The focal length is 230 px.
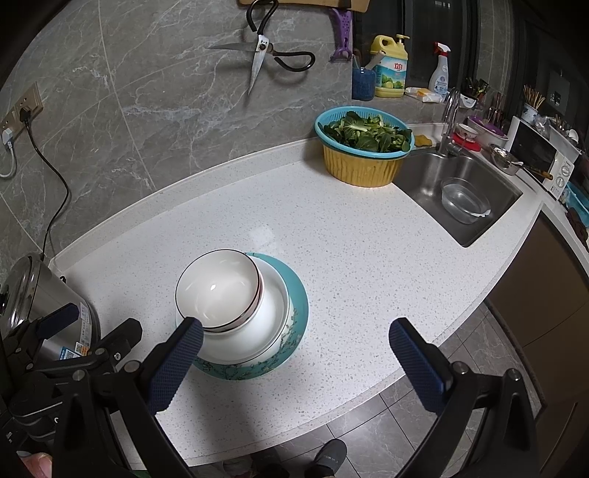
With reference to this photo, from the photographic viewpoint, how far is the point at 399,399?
77.4cm

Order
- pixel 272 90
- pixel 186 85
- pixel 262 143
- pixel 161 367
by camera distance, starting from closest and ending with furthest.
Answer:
pixel 161 367
pixel 186 85
pixel 272 90
pixel 262 143

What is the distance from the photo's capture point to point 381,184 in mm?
495

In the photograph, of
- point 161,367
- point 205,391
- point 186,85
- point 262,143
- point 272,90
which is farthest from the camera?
point 262,143

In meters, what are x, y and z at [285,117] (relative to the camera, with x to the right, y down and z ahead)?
(-0.024, -0.331, 0.497)

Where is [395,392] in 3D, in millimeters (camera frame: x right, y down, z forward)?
(454, 643, 800)

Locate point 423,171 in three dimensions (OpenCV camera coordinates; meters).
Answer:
(0.544, -0.336, 0.812)

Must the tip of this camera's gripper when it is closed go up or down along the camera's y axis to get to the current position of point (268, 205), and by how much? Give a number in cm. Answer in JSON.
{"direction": "up", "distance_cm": 13.3}

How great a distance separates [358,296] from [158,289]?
36.5 cm

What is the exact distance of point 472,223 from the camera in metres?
0.759

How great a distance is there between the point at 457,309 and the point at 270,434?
0.353 metres

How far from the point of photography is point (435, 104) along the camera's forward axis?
665 millimetres

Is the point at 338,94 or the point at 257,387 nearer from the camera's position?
the point at 257,387

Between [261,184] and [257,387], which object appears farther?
[261,184]

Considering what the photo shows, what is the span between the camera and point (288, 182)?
53.6 centimetres

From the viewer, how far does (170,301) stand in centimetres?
35.7

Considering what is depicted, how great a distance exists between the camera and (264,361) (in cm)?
28.1

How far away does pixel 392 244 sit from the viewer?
39.9 cm

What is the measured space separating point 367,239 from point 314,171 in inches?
9.95

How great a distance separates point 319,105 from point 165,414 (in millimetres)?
740

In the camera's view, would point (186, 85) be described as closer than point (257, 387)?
No

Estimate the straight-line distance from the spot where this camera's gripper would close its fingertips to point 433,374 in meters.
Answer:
0.085

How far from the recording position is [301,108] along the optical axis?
19.54 inches

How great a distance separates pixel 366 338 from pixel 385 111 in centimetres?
70.0

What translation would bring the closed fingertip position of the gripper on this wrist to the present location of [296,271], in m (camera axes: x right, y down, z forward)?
(0.000, 0.000, 0.254)

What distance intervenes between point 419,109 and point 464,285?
0.718 m

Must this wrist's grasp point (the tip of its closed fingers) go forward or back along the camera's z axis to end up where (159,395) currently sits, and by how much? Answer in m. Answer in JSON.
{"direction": "back", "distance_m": 0.072}
